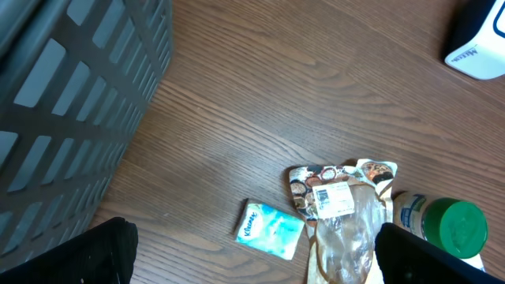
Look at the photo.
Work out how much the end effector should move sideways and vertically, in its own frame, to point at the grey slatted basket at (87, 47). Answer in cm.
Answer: Left by 7.7 centimetres / up by 6.0 centimetres.
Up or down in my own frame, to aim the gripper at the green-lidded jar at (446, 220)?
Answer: Down.
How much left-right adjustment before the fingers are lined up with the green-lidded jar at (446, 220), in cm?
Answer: Right by 22.0 centimetres.
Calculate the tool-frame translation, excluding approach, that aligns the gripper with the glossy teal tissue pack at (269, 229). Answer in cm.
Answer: Right by 2.0 centimetres / down by 15.8 centimetres.
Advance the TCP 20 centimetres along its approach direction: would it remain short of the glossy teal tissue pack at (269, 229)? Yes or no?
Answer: No.
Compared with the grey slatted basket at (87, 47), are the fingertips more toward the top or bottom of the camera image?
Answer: Bottom.
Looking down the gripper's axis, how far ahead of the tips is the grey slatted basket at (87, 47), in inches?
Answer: 2.2 inches.
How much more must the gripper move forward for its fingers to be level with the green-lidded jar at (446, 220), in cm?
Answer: 15.0 centimetres.
